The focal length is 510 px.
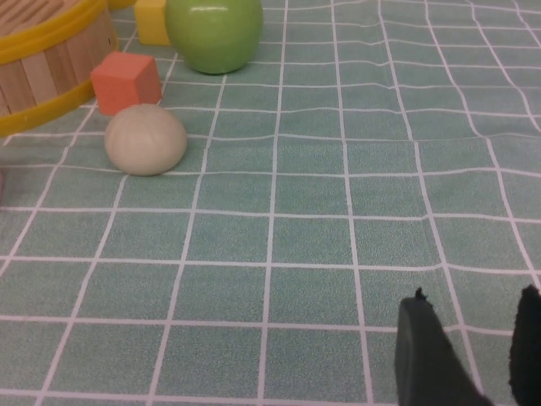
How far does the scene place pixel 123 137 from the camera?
32.2 cm

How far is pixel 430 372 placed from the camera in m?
0.084

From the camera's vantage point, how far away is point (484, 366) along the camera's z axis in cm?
23.7

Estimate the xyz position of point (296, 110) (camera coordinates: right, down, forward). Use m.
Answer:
(0.020, -0.072, 0.400)

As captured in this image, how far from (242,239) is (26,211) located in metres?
0.137

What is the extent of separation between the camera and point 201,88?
42.4 centimetres

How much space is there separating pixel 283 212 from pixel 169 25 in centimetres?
20.1

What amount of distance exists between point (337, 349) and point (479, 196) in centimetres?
14.6

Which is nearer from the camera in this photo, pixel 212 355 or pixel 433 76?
pixel 212 355

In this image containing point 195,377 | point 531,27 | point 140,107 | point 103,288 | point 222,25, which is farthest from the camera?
point 531,27

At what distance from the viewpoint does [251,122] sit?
15.21 inches

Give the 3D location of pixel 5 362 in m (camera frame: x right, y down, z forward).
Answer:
(-0.125, 0.075, 0.241)

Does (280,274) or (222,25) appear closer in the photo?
(280,274)

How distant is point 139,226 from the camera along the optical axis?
1.003 feet

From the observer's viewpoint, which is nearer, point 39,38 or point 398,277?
point 398,277

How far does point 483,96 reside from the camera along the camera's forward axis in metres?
0.413

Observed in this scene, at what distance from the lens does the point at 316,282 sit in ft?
0.897

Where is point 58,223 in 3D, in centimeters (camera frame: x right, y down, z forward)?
(-12.7, 1.2, 30.9)

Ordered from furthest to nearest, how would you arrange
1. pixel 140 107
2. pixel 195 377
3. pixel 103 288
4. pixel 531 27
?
pixel 531 27 → pixel 140 107 → pixel 103 288 → pixel 195 377

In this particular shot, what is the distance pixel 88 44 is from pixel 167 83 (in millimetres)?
68

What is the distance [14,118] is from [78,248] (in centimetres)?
13.7

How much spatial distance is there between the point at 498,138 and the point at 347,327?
200mm

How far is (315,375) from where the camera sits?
0.234 m
